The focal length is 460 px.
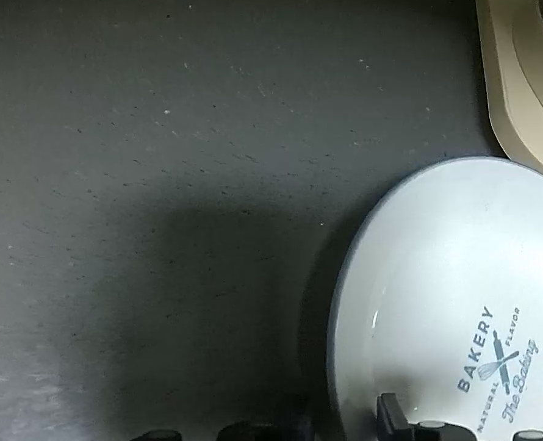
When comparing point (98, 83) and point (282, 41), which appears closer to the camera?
point (98, 83)

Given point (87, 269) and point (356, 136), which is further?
point (356, 136)

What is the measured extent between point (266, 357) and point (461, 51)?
0.211 meters

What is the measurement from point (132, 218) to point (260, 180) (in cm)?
5.4

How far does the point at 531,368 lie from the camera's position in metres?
0.177

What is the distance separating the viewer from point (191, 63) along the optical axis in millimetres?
205

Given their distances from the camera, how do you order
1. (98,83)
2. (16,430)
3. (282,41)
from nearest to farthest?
(16,430) < (98,83) < (282,41)

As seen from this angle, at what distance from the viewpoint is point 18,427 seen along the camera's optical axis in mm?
136

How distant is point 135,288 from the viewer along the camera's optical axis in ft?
0.540

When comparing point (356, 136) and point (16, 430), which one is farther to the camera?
point (356, 136)

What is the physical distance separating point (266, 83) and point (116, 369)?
0.140m

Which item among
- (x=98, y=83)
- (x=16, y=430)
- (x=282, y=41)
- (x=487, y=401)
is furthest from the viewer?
(x=282, y=41)

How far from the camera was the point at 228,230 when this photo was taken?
0.592 feet

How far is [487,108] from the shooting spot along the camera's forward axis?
0.779 ft

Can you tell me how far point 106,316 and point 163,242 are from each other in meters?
0.036

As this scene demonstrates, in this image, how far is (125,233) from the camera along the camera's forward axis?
17.2 centimetres

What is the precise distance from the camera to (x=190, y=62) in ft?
0.674

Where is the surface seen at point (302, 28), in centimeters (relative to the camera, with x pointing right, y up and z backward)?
(1.3, 10.2, -22.7)

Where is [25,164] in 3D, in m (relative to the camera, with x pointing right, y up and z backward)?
(-0.104, 0.027, -0.173)

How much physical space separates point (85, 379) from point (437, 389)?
137mm

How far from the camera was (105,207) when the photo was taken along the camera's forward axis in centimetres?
17.4

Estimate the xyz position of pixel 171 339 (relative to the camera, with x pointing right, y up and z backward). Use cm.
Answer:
(-3.8, -4.2, -16.1)

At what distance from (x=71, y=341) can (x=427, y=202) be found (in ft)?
0.472
